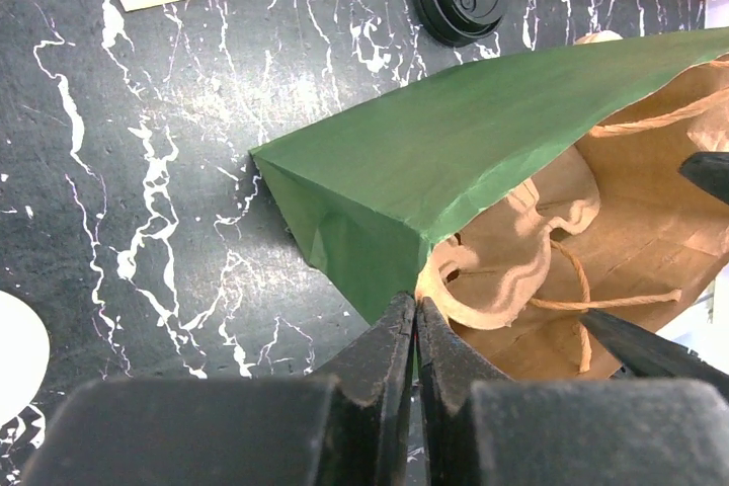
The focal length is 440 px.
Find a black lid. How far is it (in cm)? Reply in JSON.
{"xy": [459, 20], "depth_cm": 37.8}
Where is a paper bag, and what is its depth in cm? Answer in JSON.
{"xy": [388, 174], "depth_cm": 17.4}
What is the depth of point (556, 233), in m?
0.27
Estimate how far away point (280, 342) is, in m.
0.38
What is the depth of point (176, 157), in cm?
31.8
